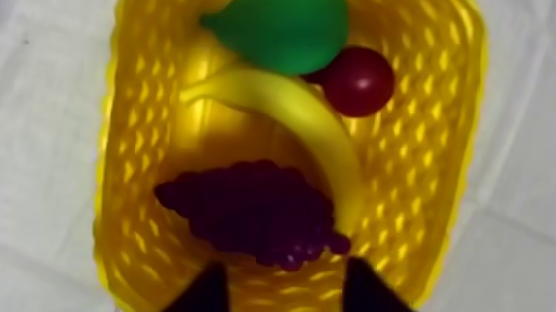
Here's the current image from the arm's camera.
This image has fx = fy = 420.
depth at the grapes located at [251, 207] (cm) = 24.2
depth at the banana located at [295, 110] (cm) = 24.7
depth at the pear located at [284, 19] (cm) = 21.4
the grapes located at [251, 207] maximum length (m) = 0.120
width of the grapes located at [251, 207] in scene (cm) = 6.0
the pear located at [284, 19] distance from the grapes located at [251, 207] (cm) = 10.8
